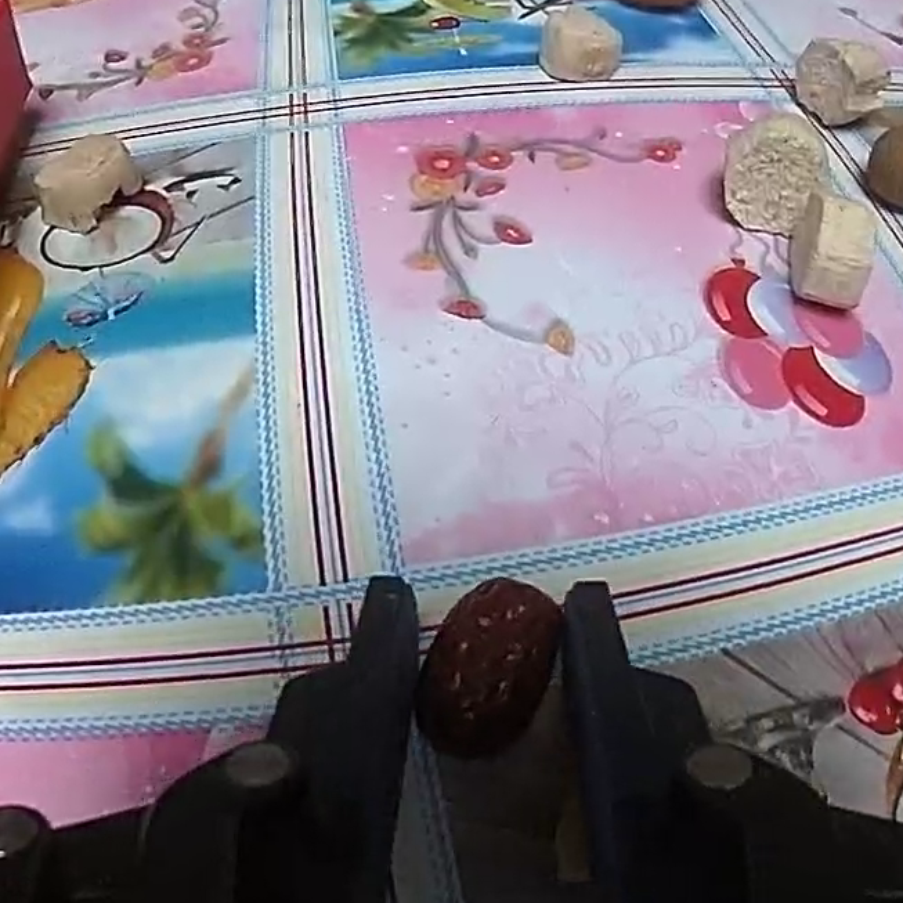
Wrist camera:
[request] I'm about to grab the wrinkled red date. How wide is it?
[reply] 0.017 m
[request] Tell me the distance from the viewpoint to the wrinkled red date.
[reply] 0.111 m
